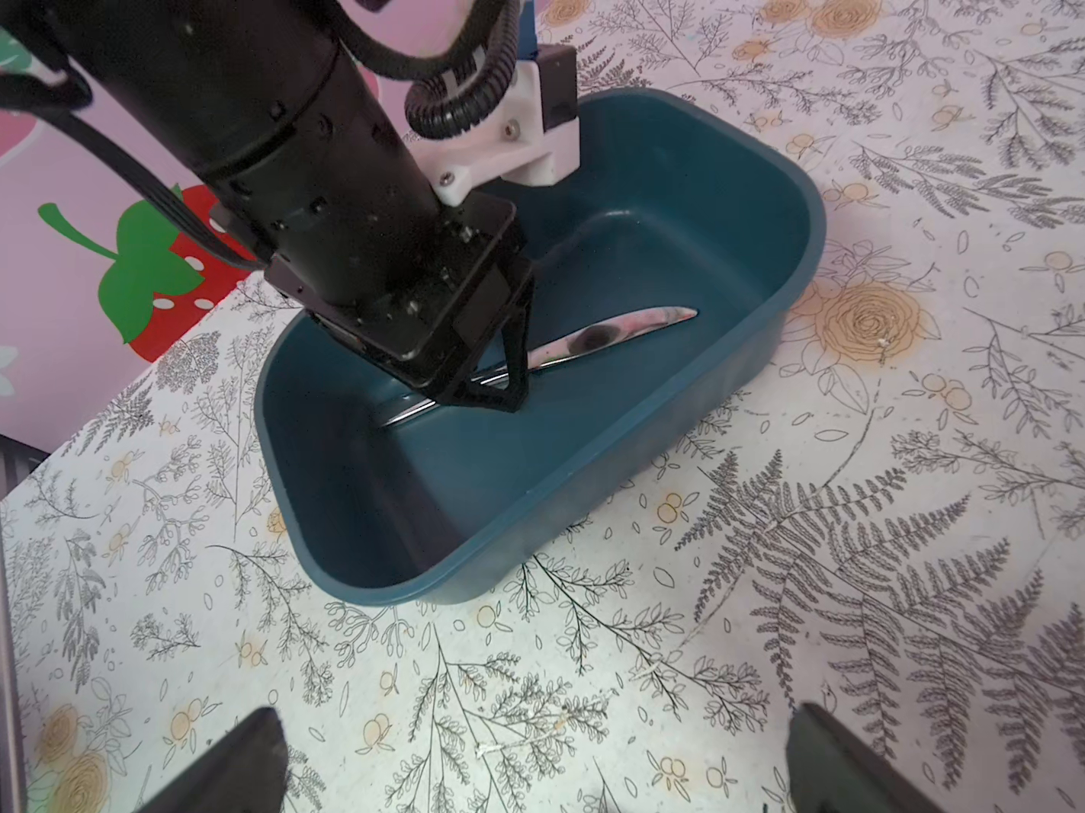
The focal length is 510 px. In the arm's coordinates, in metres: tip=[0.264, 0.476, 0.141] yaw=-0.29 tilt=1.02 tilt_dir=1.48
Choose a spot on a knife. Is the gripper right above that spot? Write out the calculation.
Knife: pixel (611, 332)
Where the gripper would land: (627, 749)
Offset right in the picture ~ 0.011 m (measured parallel to the ground, though from here the point appears left of the landing spot)
Offset up in the picture ~ 0.182 m
Picture right, in the arm's axes = (cos(yaw), sin(yaw)) = (cos(-0.29), sin(-0.29)) = (0.958, -0.286)
Picture up, in the arm's axes = (-sin(yaw), cos(yaw)) = (0.286, 0.958)
Move = offset right * picture right + offset up * picture up = 0.011 * (0.958, -0.286) + 0.182 * (0.286, 0.958) = (0.063, 0.171) m
Target = tip + move = (0.264, 0.476) + (0.063, 0.171) = (0.327, 0.647) m
Distance to move = sqrt(0.063**2 + 0.171**2) = 0.182 m
Lined up (within 0.02 m)? 0.182 >= 0.02, so no
